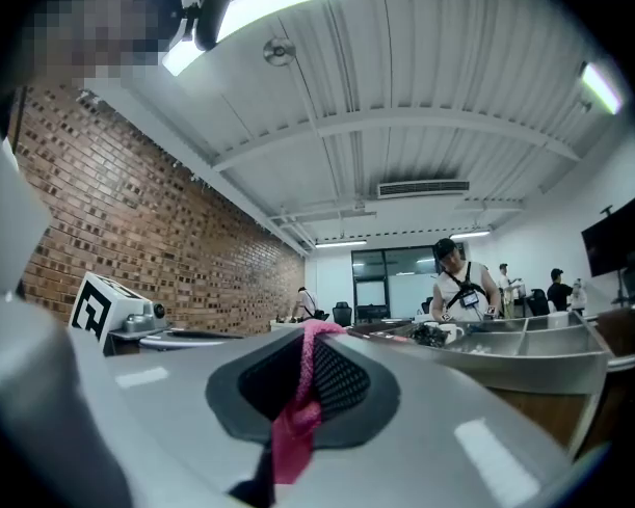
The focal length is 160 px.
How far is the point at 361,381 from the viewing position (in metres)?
0.061

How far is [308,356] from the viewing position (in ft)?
0.319

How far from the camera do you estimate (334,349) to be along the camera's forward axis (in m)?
0.085

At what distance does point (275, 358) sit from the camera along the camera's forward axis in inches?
2.86

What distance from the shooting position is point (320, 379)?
0.089 m

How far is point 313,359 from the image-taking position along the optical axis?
9.8cm

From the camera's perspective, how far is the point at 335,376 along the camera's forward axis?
0.079 metres

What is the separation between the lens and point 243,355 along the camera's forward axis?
64 mm
